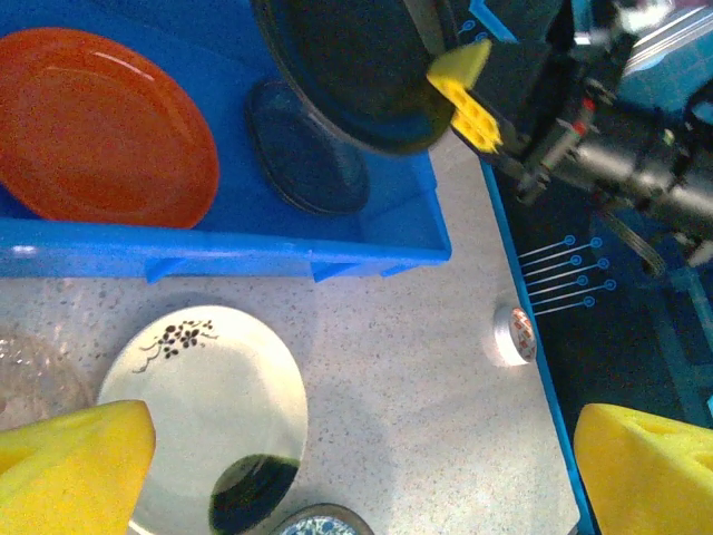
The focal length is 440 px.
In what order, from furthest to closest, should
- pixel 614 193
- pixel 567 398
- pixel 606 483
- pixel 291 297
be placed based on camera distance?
1. pixel 567 398
2. pixel 291 297
3. pixel 614 193
4. pixel 606 483

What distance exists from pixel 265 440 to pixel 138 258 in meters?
0.166

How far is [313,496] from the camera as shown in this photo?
1.115ft

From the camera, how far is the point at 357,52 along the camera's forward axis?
0.247m

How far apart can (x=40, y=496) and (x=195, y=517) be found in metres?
0.249

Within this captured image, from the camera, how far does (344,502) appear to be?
1.177ft

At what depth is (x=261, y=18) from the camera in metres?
0.193

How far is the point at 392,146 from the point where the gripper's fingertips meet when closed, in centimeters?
18.4

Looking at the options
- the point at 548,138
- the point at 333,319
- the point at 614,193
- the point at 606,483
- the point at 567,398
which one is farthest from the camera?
the point at 567,398

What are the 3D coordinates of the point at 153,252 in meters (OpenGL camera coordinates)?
(-0.099, 0.007, -0.210)

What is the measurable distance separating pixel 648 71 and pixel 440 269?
483 mm

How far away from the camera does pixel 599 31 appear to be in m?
0.266

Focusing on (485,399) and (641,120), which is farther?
(485,399)

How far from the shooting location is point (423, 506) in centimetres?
42.3

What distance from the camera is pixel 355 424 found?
1.292 ft

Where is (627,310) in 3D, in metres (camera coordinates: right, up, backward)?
(0.433, -0.069, -0.686)

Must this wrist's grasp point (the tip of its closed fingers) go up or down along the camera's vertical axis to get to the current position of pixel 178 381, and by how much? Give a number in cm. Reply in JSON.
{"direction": "down", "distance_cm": 4.3}

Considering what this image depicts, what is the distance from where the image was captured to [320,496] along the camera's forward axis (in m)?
0.344

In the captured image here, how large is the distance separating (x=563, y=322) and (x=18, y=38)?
78.5cm

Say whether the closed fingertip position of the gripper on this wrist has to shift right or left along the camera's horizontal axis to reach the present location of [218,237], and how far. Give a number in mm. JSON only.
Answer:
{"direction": "left", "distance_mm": 75}

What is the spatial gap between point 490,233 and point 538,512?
0.420 metres

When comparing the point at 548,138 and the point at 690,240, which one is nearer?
the point at 548,138

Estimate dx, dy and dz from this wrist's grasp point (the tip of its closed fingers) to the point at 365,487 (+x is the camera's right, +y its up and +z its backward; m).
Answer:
(0.007, -0.160, -0.286)

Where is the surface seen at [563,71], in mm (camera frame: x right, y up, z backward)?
(123, 116, -255)

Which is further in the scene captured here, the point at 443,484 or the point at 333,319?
the point at 443,484

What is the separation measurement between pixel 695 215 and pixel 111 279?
357 millimetres

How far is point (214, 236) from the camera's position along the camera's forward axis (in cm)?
23.1
